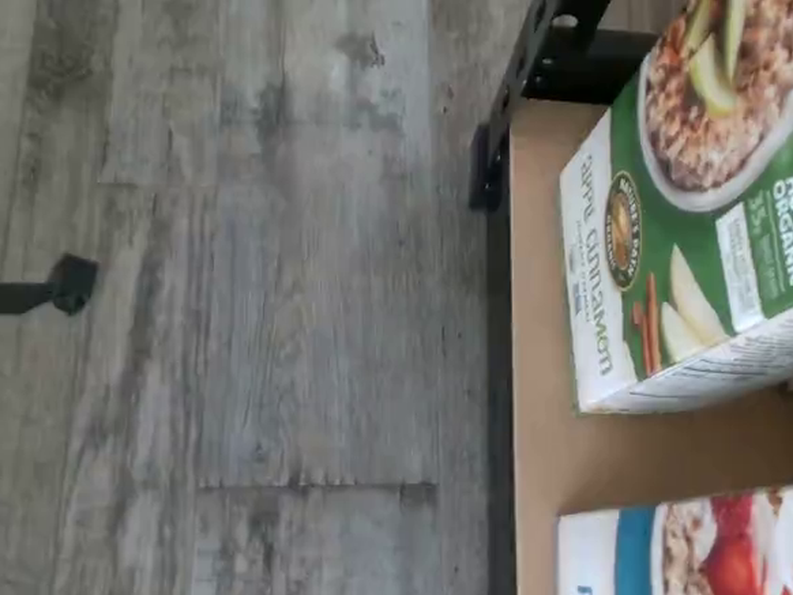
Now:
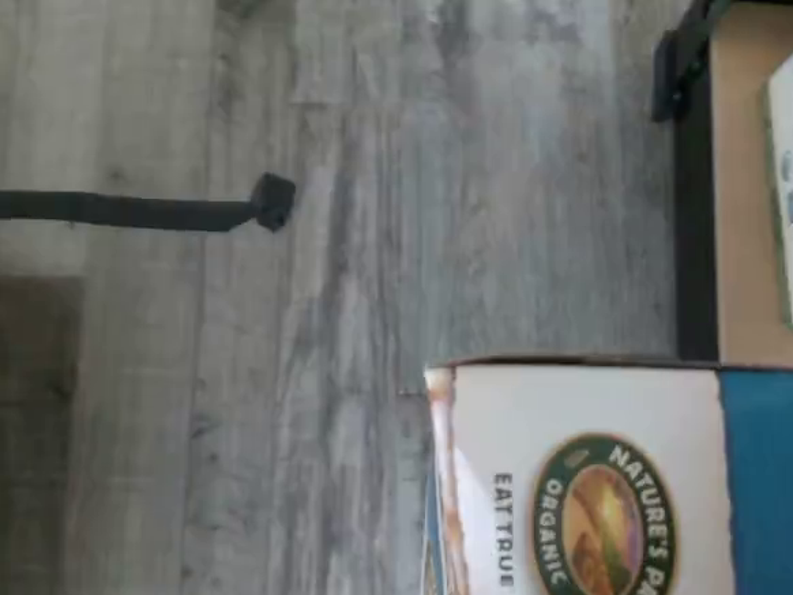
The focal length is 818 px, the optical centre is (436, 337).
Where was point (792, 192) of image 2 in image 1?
[576, 284]
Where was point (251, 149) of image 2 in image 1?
[53, 227]
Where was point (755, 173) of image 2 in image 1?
[549, 264]
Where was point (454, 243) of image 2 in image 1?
[266, 327]
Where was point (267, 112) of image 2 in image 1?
[73, 190]
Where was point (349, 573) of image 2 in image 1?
out of view
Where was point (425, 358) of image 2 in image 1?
[229, 447]
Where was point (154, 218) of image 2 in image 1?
out of view
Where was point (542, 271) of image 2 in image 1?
[357, 356]
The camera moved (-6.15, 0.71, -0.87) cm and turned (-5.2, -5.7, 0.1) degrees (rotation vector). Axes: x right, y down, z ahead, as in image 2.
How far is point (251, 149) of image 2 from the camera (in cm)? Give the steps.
Same point in image 1: (53, 227)
Lens distortion: small
Without the rotation = (53, 227) rotated by (5.2, 5.7, -0.1) degrees = (143, 157)
Shift in x = 143 - 251 = -108 px
Pixels from centre = 143 - 436 = -293 px
Depth = (focal length * move right - pixels from centre * move ahead) / shift = (818 * (-6.15) - (-293) * (-0.87)) / (-108) = (-5030.7 - 254.91) / (-108) = -5285.61 / (-108) = 48.9 cm
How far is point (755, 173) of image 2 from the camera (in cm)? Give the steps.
Same point in image 1: (549, 264)
Lens distortion: small
Without the rotation = (549, 264) rotated by (5.2, 5.7, -0.1) degrees = (635, 186)
Shift in x = 635 - 755 = -120 px
Pixels from centre = 635 - 436 = 199 px
Depth = (focal length * move right - pixels from centre * move ahead) / shift = (818 * (-6.15) - 199 * (-0.87)) / (-120) = (-5030.7 - (-173.13)) / (-120) = -4857.57 / (-120) = 40.5 cm
